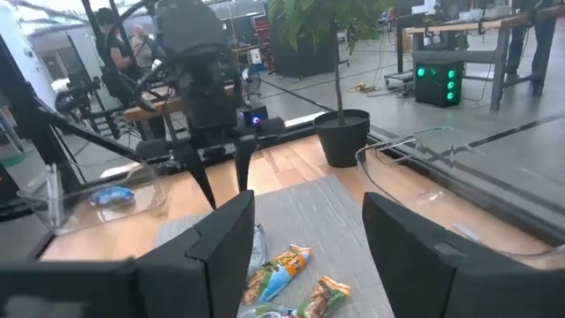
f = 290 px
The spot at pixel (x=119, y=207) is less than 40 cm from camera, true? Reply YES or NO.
NO
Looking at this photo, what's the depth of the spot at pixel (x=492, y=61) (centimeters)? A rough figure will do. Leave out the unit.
288
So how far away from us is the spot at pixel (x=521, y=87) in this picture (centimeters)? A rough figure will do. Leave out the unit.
334
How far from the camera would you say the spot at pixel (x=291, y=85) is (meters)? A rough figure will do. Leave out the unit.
4.95
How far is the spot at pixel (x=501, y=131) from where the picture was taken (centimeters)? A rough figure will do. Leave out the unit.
249
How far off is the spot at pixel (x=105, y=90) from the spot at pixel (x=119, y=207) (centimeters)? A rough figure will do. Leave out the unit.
182
